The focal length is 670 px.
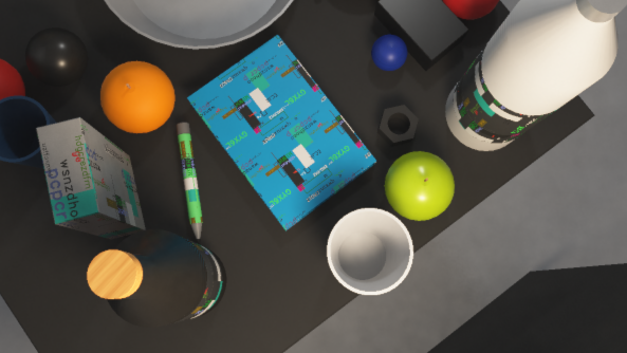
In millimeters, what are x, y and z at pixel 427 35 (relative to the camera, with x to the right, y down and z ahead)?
(124, -154, 728)

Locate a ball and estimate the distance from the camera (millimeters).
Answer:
(389, 52), 722 millimeters

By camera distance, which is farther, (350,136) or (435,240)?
(435,240)

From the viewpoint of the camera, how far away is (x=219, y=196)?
2.401ft

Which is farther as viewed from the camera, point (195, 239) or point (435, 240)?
point (435, 240)

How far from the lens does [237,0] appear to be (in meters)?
0.77

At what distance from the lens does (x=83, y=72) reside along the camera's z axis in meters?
0.72

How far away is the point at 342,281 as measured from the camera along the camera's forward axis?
0.63 m

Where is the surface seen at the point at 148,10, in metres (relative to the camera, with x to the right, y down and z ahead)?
(-0.186, -0.188, 0.761)

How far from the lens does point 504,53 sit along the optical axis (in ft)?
1.75

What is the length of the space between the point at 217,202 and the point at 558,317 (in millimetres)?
518

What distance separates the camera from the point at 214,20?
2.496 ft

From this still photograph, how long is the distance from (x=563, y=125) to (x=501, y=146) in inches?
3.23

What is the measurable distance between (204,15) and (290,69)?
0.12m

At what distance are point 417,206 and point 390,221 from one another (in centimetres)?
3.9

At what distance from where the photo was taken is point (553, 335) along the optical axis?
2.890ft

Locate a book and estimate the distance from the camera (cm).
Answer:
(281, 131), 72.4 cm

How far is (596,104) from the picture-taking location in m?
1.42

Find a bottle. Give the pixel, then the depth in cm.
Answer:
(158,278), 48.0 cm
